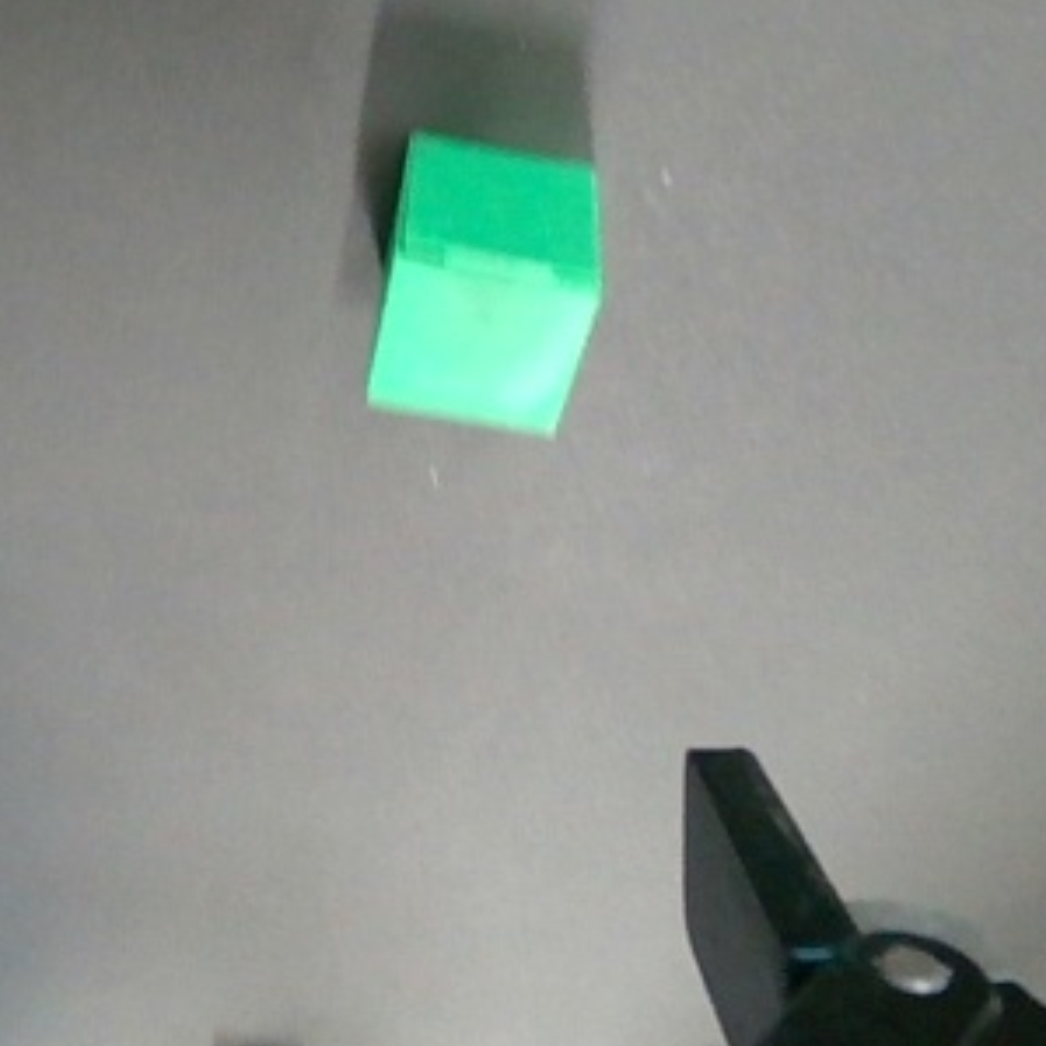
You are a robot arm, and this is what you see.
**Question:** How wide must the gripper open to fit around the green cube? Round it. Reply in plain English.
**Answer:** The green cube: about 3 cm.

